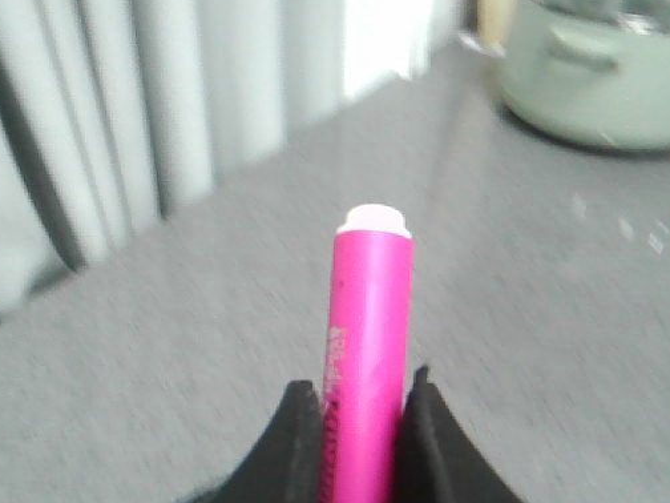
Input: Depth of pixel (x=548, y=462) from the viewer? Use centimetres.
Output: roughly 36.9 cm
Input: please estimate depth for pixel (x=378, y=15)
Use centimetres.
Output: roughly 75.9 cm
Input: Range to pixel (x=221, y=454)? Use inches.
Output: roughly 14.5 in
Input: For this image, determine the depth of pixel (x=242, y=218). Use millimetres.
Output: roughly 569 mm
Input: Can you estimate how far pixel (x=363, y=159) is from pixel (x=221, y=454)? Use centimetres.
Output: roughly 38.1 cm
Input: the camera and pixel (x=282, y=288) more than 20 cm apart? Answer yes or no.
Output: yes
